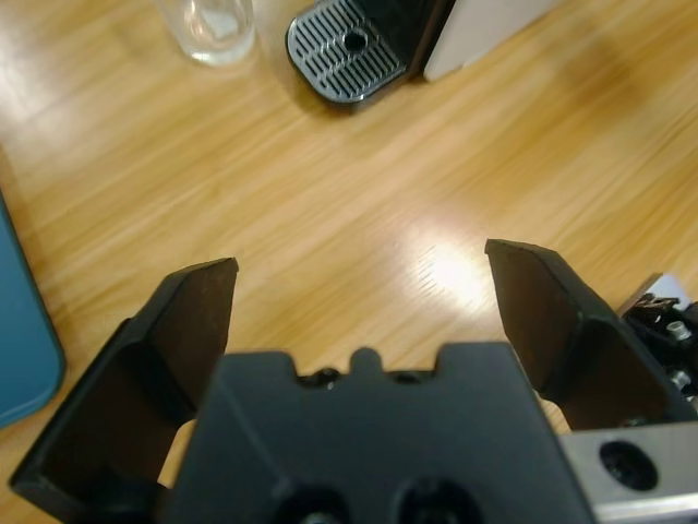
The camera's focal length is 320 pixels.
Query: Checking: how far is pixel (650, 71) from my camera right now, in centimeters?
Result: I'd estimate 32.8 centimeters.
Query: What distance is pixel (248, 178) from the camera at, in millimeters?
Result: Somewhere near 263 millimeters.
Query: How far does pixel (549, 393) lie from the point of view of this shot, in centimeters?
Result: It's roughly 8.6 centimeters from the lens.
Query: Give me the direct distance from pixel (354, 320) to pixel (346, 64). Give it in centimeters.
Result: Estimated: 20.4 centimeters.
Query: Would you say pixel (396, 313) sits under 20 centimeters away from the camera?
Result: No
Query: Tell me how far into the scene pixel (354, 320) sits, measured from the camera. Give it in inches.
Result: The camera is 10.5 inches from pixel (354, 320).
